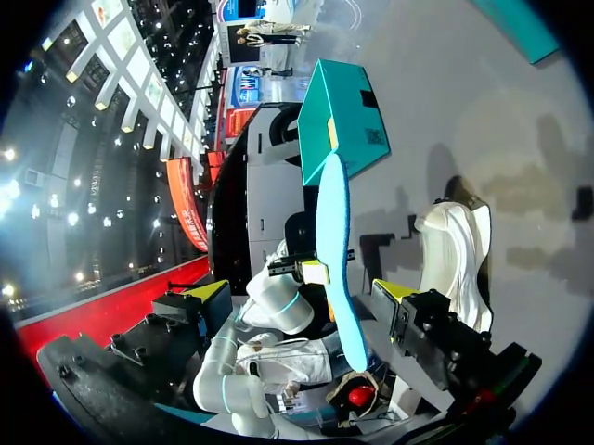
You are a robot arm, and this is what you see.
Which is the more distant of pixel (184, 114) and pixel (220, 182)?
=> pixel (184, 114)
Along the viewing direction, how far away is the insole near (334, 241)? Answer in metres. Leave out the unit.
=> 0.19
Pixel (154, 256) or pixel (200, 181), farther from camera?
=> pixel (200, 181)
